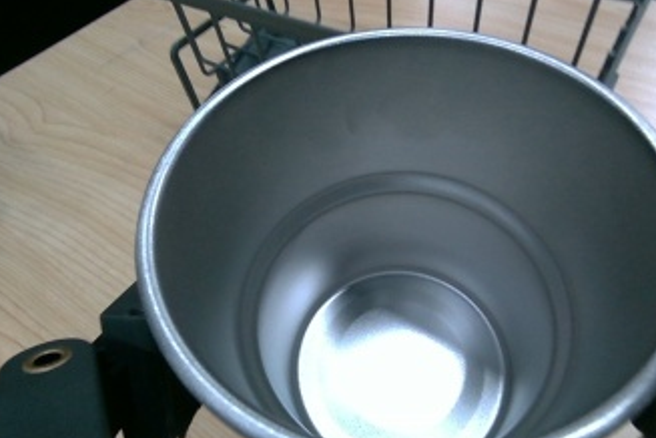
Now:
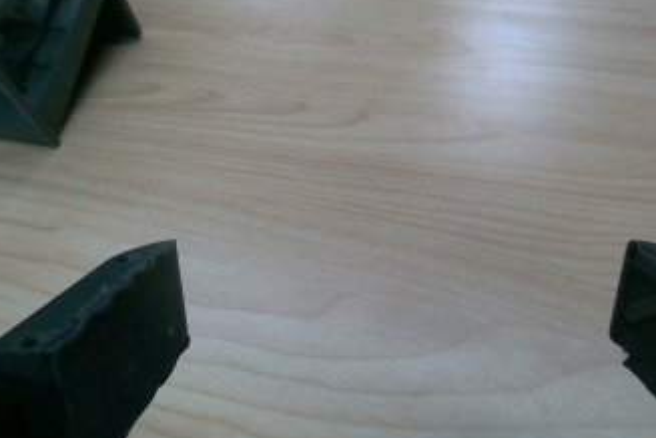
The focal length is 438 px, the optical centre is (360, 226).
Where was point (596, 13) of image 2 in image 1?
out of view
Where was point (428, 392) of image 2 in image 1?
out of view
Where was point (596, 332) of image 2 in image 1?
out of view
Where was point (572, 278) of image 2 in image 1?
out of view
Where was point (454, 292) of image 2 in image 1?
out of view
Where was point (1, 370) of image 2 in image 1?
on the gripper
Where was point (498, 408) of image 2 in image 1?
out of view
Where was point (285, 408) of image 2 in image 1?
out of view
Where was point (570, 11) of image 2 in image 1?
out of view
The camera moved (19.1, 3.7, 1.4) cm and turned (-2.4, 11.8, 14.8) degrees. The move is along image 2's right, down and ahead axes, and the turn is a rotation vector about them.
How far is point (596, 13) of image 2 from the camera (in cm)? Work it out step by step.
In image 1: out of view, so can't triangulate
Estimated depth ≈ 25.6 cm
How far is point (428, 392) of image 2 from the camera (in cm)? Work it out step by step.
In image 1: out of view, so can't triangulate
Estimated depth ≈ 15.0 cm
